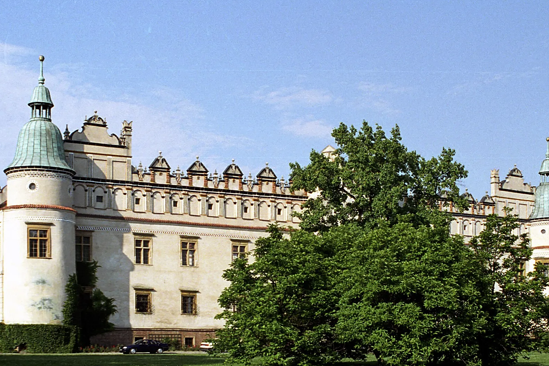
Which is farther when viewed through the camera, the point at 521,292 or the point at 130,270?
the point at 130,270

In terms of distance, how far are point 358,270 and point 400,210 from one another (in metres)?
20.7

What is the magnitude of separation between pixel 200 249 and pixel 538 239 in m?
32.5

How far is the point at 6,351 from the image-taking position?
51500 millimetres

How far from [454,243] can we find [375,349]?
208 inches

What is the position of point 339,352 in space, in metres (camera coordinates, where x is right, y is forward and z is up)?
(2.64, 34.38, -6.91)

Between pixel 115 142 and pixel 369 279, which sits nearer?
pixel 369 279

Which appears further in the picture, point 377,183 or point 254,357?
point 377,183

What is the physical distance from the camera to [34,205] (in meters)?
53.7

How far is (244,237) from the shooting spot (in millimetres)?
64198

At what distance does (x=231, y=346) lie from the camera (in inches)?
1323

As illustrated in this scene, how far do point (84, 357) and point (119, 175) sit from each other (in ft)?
62.4

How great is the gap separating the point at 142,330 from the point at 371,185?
1964 cm

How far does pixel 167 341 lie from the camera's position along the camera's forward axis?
59022 millimetres

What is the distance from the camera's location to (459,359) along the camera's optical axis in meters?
32.8

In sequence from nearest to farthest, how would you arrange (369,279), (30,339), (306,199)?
1. (369,279)
2. (30,339)
3. (306,199)

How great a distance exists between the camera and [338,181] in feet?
179

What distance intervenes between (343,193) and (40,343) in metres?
21.4

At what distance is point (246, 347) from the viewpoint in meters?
32.7

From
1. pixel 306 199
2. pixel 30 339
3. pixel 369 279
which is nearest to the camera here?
pixel 369 279

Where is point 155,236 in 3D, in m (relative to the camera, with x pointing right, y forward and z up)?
(-8.60, 60.78, -3.88)

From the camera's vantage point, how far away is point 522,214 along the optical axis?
7850 cm

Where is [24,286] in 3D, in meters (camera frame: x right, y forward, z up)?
(-15.77, 52.79, -6.54)
